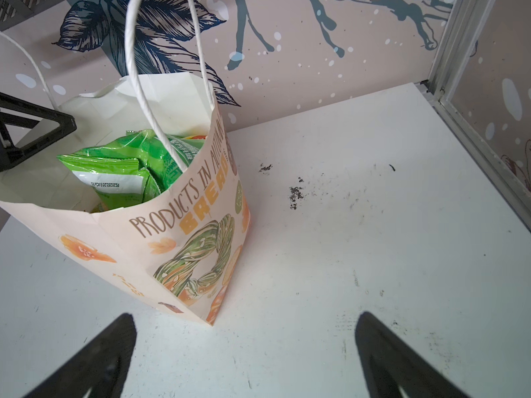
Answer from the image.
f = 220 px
Would a gripper starting at the left edge of the image have less or more risk of hitting the large green packet at (121, 165) than one at the right edge?
[A] less
[B] more
B
Which side of the image is free of the large green packet at (121, 165), right or left?
[A] right
[B] left
A
If the bag at (170, 241) were pushed a little toward the right edge of the frame, would it get farther from the centre?
[A] no
[B] yes
A
